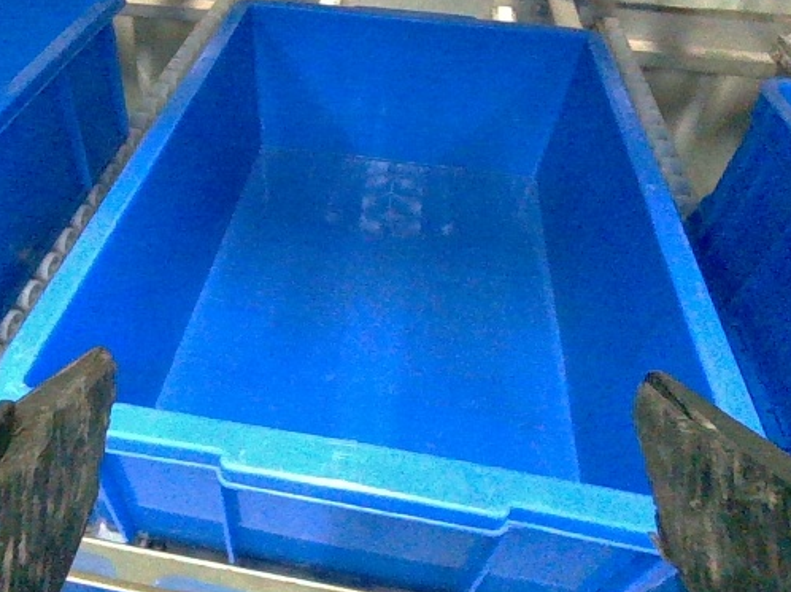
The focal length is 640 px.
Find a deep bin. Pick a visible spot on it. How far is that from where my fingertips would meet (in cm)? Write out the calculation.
Where the fingertips would meet: at (369, 370), depth ≈ 10.2 cm
Deep bin: at (386, 276), depth ≈ 58.6 cm
Ahead = object depth - fingertip depth = 58.6 - 10.2 = 48.4 cm
Right of the fingertips ≈ 5.9 cm
Down from the fingertips ≈ 1.5 cm
Distance = sqrt(ahead^2 + right^2 + down^2) = sqrt(48.4^2 + 5.9^2 + 1.5^2) = 48.8 cm
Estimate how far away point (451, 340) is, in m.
0.53
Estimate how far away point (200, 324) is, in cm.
53.7
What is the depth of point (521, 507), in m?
0.25
